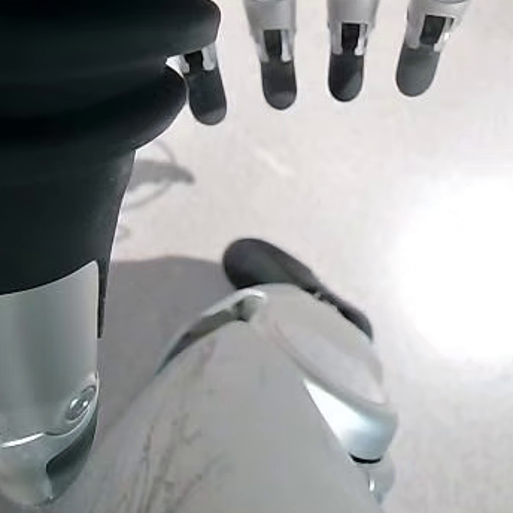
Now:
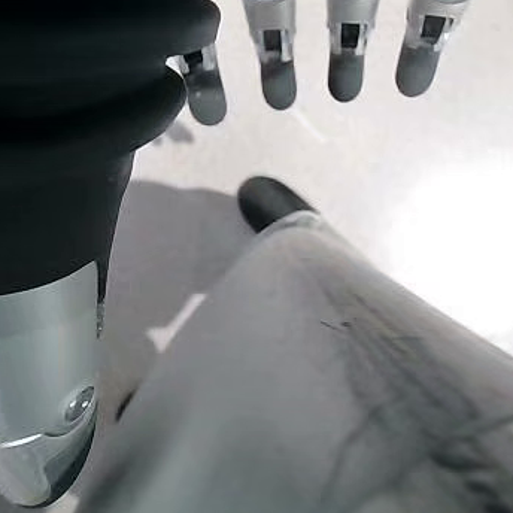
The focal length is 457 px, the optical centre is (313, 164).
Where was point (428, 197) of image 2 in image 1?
[420, 237]
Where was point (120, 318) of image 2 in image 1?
[115, 406]
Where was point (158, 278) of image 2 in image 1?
[152, 357]
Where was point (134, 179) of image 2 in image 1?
[117, 256]
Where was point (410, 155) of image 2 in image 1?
[396, 196]
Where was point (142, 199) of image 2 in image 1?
[127, 275]
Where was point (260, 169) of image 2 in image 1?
[245, 229]
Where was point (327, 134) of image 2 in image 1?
[309, 186]
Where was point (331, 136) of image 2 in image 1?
[314, 186]
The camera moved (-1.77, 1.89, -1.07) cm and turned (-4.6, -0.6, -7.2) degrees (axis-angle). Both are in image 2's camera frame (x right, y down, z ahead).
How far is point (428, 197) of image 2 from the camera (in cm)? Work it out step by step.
In image 1: (420, 237)
Lens distortion: small
With the camera's turn undone = (420, 237) rotated by (4.6, 0.6, 7.2) degrees = (416, 213)
Parallax in y = 213 - 197 = 16 px
Pixels from centre = 213 - 164 = 49 px
Depth = (focal length * move down - pixels from centre * move ahead) / parallax = (457 * 1.89 - 49 * (-1.07)) / 16 = (863.73 - (-52.43)) / 16 = 916.16 / 16 = 57.3 cm
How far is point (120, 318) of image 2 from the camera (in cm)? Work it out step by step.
In image 1: (115, 406)
Lens distortion: small
With the camera's turn undone = (115, 406) rotated by (4.6, 0.6, 7.2) degrees = (102, 335)
Parallax in x = 102 - 120 = -18 px
Pixels from centre = 102 - 313 = -211 px
Depth = (focal length * move right - pixels from centre * move ahead) / parallax = (457 * (-1.77) - (-211) * (-1.07)) / (-18) = (-808.89 - 225.77) / (-18) = -1034.66 / (-18) = 57.5 cm
